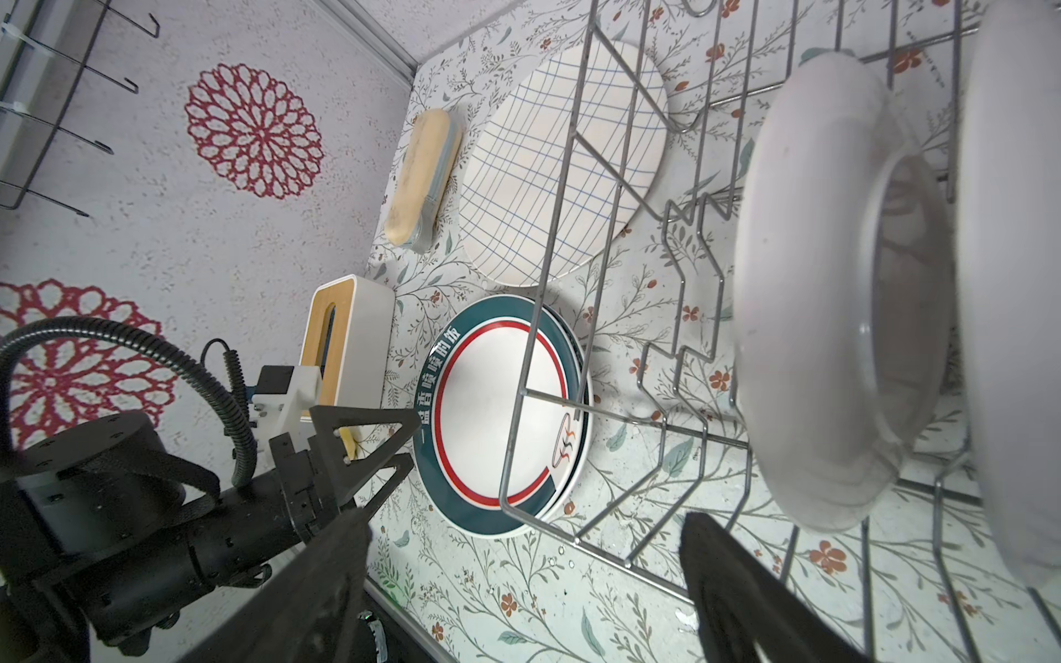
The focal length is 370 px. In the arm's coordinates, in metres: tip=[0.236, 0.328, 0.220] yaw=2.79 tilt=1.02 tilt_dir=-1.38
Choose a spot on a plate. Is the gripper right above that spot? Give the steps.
Plate: pixel (841, 261)
Spot straight below the gripper: (721, 492)
Error right in the picture ≈ 0.079 m
Error up in the picture ≈ 0.068 m
Picture right, in the arm's axes = (cos(yaw), sin(yaw)) = (cos(2.79), sin(2.79)) = (-0.939, 0.344)
Picture up, in the arm's axes = (-sin(yaw), cos(yaw)) = (-0.344, -0.939)
Move = error right · picture right + error up · picture up = 0.079 · (-0.939, 0.344) + 0.068 · (-0.344, -0.939) = (-0.098, -0.037) m
New position = tip + move = (0.236, 0.328) + (-0.098, -0.037) = (0.138, 0.291) m
Distance to move = √((-0.098)² + (-0.037)²) = 0.105 m
Lined up (within 0.02 m)? 0.105 ≥ 0.02, so no
